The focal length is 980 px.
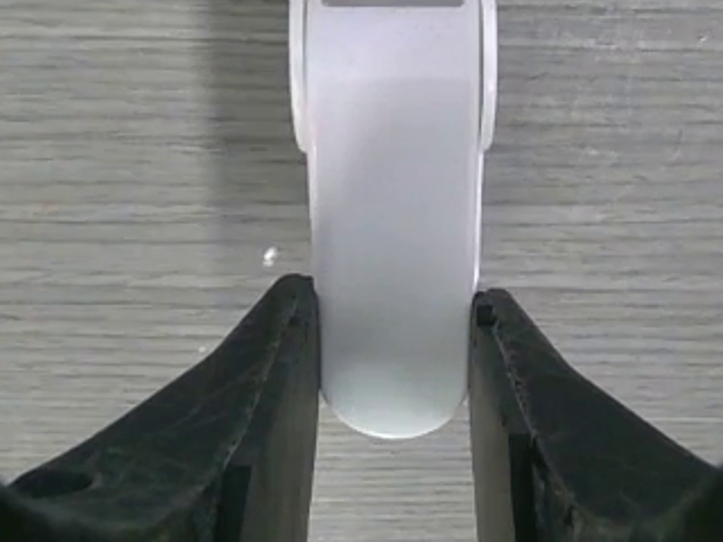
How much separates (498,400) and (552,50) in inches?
2.87

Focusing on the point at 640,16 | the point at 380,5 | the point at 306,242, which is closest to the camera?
the point at 380,5

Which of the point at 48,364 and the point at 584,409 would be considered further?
the point at 48,364

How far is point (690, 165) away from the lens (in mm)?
161

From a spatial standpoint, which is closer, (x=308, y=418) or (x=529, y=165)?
(x=308, y=418)

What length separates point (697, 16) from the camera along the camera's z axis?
0.480 ft

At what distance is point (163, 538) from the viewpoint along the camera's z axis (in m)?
0.055

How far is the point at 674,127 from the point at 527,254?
3.3 cm

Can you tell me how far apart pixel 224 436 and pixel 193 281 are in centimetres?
9.1

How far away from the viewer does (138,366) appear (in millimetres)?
186

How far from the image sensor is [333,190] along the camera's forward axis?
128 millimetres

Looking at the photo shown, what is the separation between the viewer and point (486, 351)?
0.113m

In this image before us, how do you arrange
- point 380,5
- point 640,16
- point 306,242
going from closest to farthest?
point 380,5 → point 640,16 → point 306,242

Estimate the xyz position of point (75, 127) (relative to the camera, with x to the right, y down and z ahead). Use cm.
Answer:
(-4.6, -2.3, 15.8)

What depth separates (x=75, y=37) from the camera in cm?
14.9

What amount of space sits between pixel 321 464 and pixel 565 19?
10.1 centimetres

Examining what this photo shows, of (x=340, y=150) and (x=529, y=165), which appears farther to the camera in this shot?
(x=529, y=165)

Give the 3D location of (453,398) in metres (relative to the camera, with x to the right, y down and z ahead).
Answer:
(0.013, 0.018, 0.141)

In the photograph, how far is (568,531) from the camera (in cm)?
5.6

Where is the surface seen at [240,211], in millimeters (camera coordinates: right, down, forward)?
(-20, -10, 167)

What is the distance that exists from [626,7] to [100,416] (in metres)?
0.122

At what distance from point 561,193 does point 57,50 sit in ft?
0.277

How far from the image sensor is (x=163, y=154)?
0.527ft
